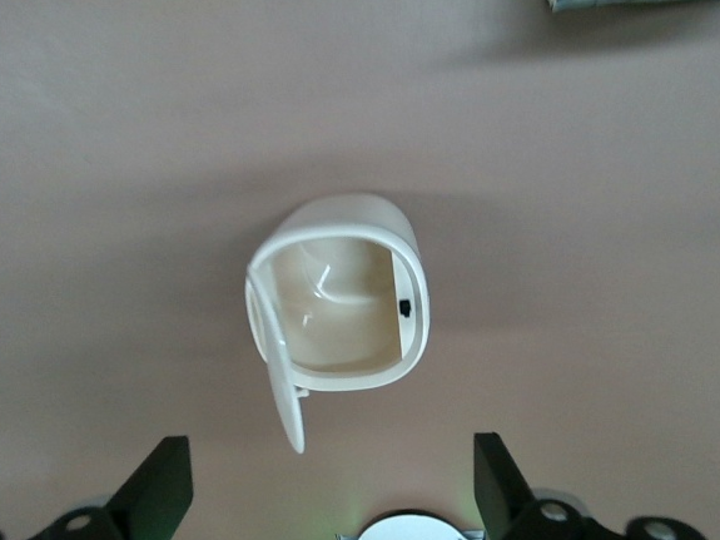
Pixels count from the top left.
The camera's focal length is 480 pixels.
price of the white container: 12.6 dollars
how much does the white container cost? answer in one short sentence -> the white container costs 12.6 dollars.
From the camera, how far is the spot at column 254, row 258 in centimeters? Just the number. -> 34.3
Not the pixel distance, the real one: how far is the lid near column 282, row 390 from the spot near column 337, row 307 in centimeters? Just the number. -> 16.9
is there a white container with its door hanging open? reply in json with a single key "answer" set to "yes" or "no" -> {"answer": "yes"}
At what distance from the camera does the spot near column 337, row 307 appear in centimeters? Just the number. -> 49.0
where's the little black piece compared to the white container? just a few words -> inside it, on the right side
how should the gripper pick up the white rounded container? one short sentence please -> grip it gently by its solid outer walls and keep clear of the hinged flap.
